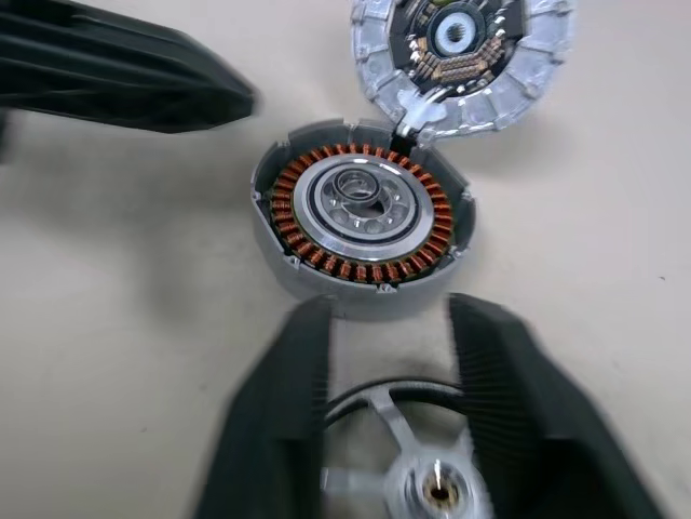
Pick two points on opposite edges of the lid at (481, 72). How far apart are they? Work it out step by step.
True span ≈ 8.4 cm
Edge pixels: (358, 72), (553, 72)
Span in pixels = 553 − 358 = 195 px
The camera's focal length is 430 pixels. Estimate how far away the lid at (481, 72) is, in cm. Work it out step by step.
Depth = focal length × true span / span in pixels = 430 × 8.4 / 195 = 18.5 cm
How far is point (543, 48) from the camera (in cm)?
17.8
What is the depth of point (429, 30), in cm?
19.0
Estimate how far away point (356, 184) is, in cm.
18.4
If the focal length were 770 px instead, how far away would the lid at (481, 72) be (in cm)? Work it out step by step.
Depth = focal length × true span / span in pixels = 770 × 8.4 / 195 = 33.2 cm
